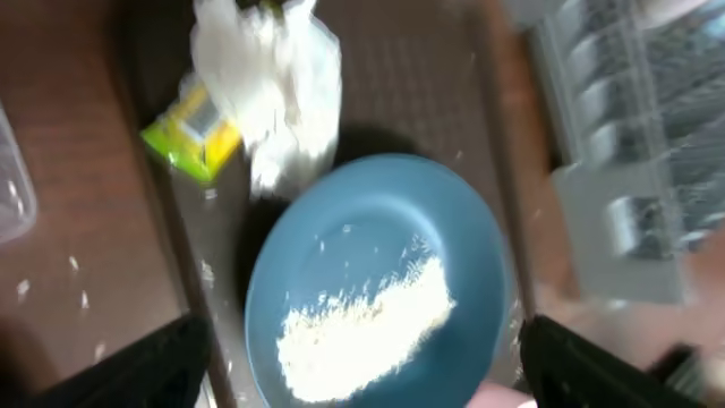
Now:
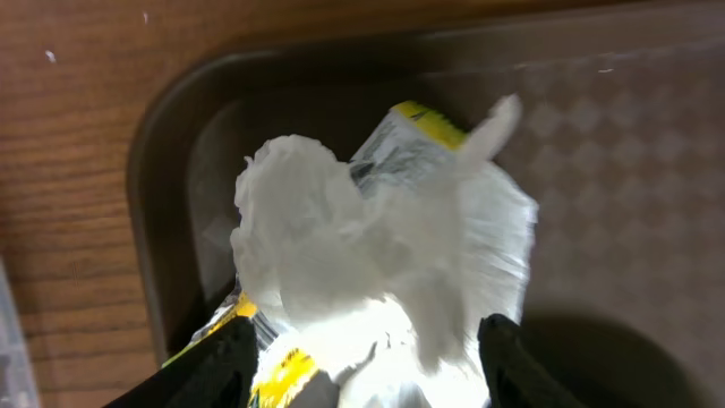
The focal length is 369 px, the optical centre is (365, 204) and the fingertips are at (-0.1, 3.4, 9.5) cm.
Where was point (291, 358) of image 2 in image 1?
[223, 131]
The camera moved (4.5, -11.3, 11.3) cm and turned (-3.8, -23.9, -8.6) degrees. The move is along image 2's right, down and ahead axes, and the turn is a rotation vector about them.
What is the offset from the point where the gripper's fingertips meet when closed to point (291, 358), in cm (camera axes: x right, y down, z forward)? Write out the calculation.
In image 1: (223, 131)
Lens distortion: small
With the camera's turn undone = (223, 131) rotated by (3.8, 23.9, 8.6) degrees = (396, 102)
Shift in y = 102 − 358 = -256 px
Pixels from centre = 102 − 204 = -102 px
Depth = (focal length × move down − pixels from centre × move ahead) / shift = (369 × (-11.3) − (-102) × 11.3) / (-256) = (-4169.7 − (-1152.6)) / (-256) = -3017.1 / (-256) = 11.8 cm
Right of the camera = (x − centre x) × depth / focal length = (291 − 365) × 11.8 / 369 = -2.4 cm
Down from the camera = (y − centre y) × depth / focal length = (358 − 204) × 11.8 / 369 = 4.9 cm
Offset = (right, down, depth) − fingertips = (-2.4, 4.9, 11.8) − (-0.1, 3.4, 9.5) = (-2.3, 1.5, 2.3) cm
If I closed now, would that point be between the fingertips? no
